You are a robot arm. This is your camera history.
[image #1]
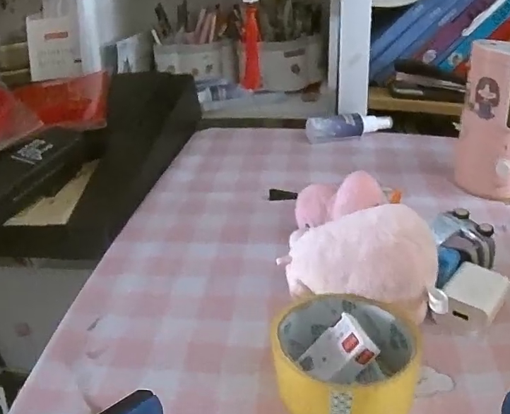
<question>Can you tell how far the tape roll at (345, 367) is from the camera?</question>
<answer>~0.295 m</answer>
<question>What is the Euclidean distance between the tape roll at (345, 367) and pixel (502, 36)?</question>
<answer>~0.651 m</answer>
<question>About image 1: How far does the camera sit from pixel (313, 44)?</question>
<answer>~0.883 m</answer>
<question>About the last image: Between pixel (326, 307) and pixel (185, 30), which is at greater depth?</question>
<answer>Pixel (185, 30)</answer>
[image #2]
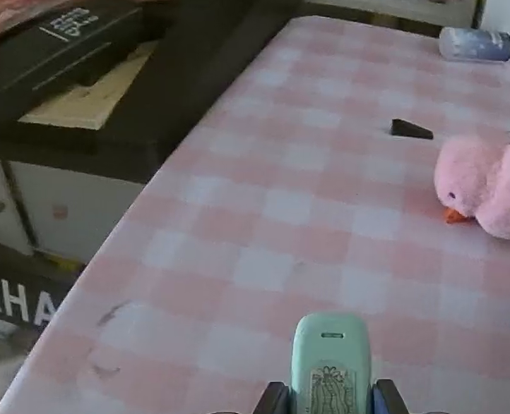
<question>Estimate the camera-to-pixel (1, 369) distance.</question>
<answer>~0.966 m</answer>
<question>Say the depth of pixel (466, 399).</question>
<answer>~0.218 m</answer>
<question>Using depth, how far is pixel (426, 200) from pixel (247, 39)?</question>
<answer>~0.236 m</answer>
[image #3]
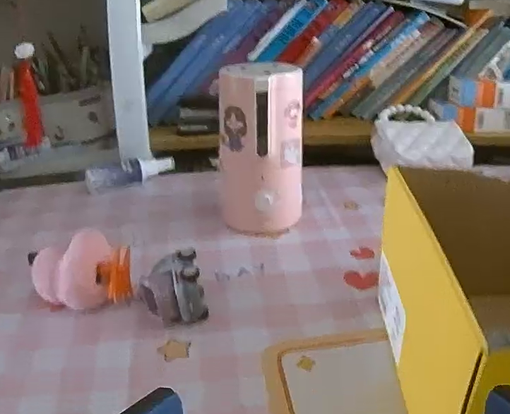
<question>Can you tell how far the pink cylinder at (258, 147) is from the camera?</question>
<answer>~0.513 m</answer>
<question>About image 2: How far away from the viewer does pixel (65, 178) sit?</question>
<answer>~1.012 m</answer>
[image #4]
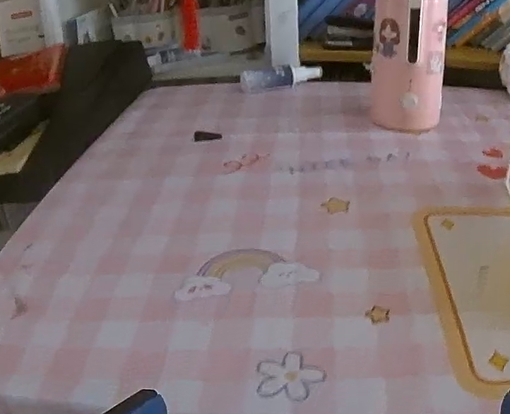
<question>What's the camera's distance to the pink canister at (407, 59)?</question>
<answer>~0.565 m</answer>
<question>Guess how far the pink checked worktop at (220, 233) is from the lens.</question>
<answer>~0.447 m</answer>
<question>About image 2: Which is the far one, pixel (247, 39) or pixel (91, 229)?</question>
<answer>Pixel (91, 229)</answer>
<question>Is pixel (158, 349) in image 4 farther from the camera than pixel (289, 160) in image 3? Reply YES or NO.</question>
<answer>NO</answer>
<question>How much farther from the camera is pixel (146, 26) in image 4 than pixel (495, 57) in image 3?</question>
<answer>0.164 m</answer>
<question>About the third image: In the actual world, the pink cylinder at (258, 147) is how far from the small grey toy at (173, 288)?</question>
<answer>~0.175 m</answer>
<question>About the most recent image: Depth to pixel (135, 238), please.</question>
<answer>~0.451 m</answer>
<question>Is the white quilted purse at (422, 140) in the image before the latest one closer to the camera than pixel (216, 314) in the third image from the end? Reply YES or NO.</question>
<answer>NO</answer>
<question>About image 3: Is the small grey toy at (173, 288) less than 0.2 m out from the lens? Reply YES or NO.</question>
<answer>NO</answer>
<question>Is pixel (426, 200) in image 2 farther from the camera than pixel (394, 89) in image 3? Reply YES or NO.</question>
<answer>NO</answer>
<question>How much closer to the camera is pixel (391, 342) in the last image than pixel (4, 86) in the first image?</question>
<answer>0.435 m</answer>
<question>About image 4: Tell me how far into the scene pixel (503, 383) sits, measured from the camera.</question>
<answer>~0.279 m</answer>
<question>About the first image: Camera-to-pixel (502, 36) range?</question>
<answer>~0.726 m</answer>
